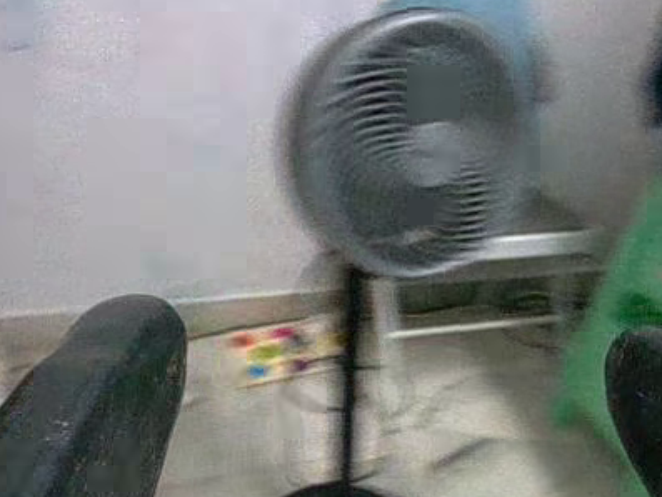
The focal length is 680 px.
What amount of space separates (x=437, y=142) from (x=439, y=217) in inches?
2.98

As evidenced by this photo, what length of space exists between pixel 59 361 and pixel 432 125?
0.606 meters

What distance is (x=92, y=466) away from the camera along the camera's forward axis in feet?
0.214

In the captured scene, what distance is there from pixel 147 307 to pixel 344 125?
0.541 m

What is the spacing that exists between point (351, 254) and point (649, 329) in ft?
1.828

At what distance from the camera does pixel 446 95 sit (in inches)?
25.86

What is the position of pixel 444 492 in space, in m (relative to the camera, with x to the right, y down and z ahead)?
(0.193, 0.418, 1.120)

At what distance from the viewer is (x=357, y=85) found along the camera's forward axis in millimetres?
615

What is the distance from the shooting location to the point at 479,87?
0.671 m

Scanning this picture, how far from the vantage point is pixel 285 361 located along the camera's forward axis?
141.9cm

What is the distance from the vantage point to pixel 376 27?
0.616 meters

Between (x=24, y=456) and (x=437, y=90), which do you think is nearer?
(x=24, y=456)

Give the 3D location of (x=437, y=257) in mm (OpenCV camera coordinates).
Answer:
(109, 10, 690)

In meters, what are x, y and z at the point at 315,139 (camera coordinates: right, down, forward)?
(-0.013, -0.096, 0.610)

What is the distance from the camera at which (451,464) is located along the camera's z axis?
1184mm

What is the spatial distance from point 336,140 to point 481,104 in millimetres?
159

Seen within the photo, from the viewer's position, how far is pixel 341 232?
638mm

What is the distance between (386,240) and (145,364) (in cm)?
59.2

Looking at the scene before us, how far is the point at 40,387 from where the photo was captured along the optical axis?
0.228ft

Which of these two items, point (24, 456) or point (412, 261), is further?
point (412, 261)
